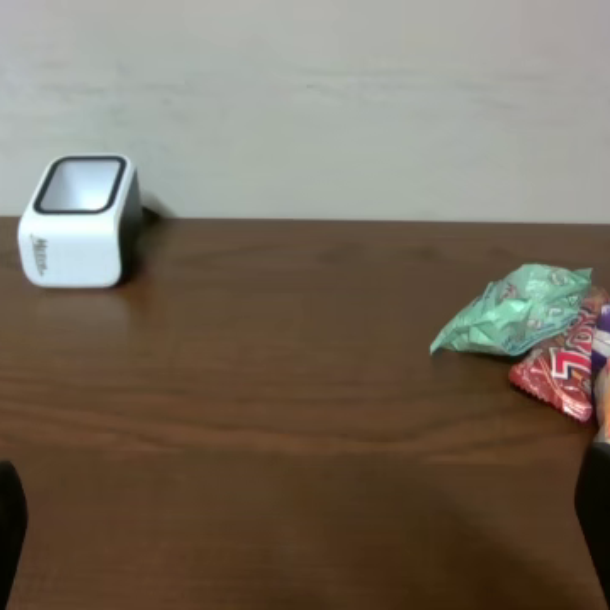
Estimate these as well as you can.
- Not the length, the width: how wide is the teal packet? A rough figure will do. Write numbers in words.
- Five centimetres.
